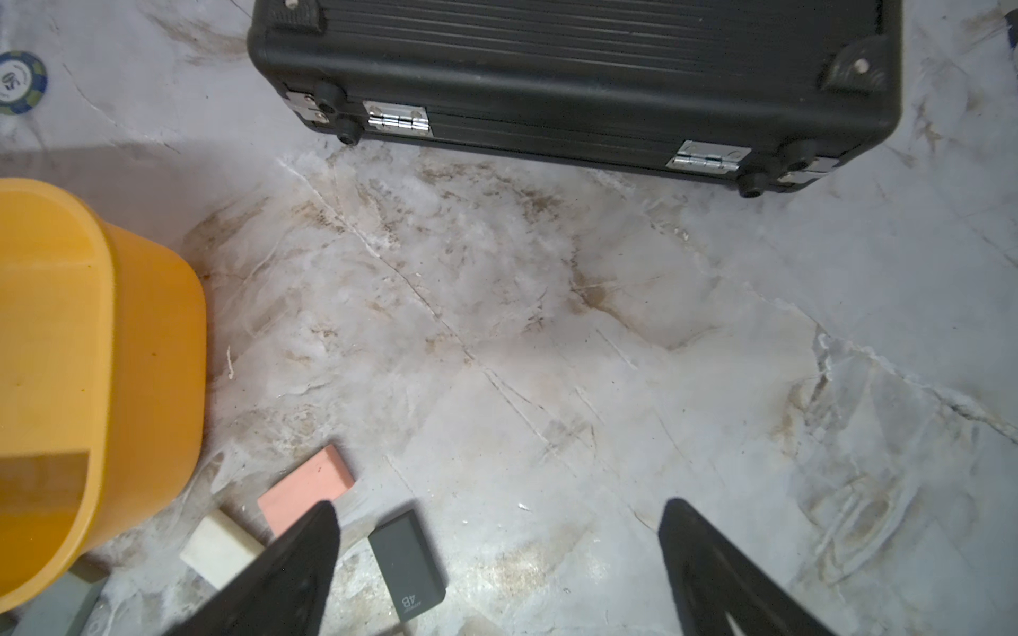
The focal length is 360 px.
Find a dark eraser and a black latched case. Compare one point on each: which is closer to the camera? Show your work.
Dark eraser: pixel (404, 557), depth ≈ 18.7 cm
Black latched case: pixel (744, 94), depth ≈ 15.5 cm
Compare the depths: 15.5 < 18.7
Closer: black latched case
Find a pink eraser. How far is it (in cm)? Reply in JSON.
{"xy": [319, 480], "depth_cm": 19.2}
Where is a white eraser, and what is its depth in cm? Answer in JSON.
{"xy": [220, 550], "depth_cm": 18.9}
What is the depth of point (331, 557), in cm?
9.2
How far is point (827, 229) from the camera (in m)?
0.210
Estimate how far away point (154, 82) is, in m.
0.228
